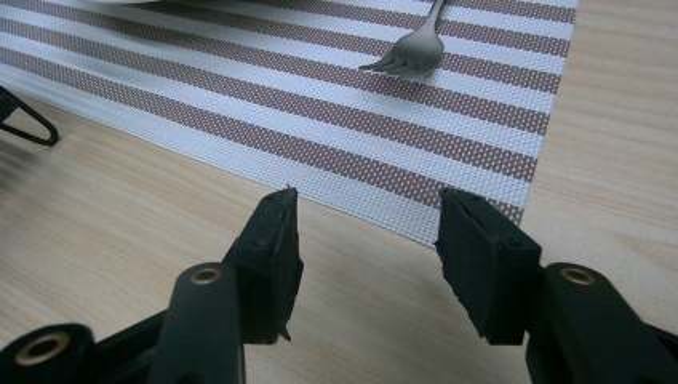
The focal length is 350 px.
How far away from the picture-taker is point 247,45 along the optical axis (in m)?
0.188

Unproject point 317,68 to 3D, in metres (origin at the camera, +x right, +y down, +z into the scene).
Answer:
(-0.010, -0.061, 0.172)

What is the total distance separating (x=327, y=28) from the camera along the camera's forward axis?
18.5 centimetres

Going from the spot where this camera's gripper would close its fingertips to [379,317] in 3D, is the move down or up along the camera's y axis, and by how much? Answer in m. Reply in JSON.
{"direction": "down", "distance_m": 0.035}

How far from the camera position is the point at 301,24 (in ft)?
0.623

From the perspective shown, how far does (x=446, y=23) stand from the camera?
0.174m

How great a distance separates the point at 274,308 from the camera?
6.8 cm

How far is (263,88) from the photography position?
171 millimetres

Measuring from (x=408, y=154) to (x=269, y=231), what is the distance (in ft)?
0.274

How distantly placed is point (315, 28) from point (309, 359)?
0.161 m

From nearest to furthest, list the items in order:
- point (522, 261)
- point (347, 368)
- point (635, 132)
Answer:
point (522, 261)
point (347, 368)
point (635, 132)

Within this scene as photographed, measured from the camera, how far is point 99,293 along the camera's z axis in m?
0.132

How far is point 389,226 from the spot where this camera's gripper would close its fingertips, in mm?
20

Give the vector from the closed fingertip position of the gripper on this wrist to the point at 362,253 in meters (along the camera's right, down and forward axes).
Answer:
(0.000, 0.016, 0.013)

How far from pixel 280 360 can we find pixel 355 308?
2.9cm

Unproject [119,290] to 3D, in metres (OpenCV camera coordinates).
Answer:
(-0.084, 0.038, 0.132)

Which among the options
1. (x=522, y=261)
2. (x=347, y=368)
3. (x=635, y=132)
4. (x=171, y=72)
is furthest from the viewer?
(x=171, y=72)

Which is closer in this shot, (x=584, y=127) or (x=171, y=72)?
(x=584, y=127)

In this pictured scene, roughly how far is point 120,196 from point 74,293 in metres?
0.043

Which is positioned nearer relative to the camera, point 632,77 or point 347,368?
point 347,368

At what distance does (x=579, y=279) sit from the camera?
64 millimetres

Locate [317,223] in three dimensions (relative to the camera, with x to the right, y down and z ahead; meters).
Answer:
(-0.008, 0.012, 0.133)

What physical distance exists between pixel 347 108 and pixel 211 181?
68 mm

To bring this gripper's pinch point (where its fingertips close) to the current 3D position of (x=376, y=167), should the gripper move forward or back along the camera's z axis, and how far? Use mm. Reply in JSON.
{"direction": "forward", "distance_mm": 28}

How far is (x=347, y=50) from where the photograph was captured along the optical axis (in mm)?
175

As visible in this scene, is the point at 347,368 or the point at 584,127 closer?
the point at 347,368

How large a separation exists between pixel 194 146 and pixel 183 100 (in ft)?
0.106
